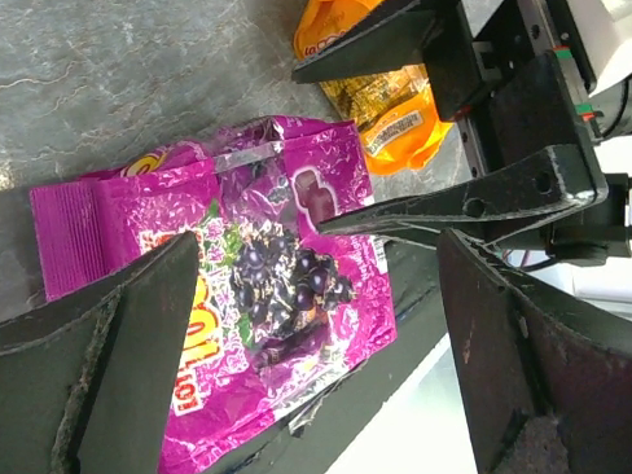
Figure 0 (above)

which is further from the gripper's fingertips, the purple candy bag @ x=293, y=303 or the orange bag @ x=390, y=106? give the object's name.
orange bag
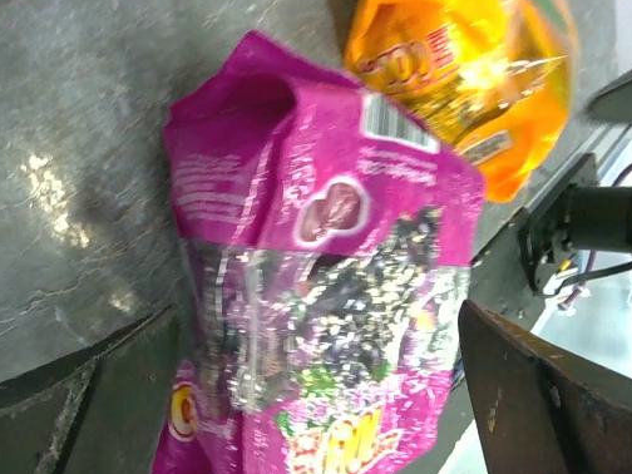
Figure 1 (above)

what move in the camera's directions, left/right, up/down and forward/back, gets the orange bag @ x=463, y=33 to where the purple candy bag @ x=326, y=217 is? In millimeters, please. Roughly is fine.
61 to the left, 86 down, 53 back
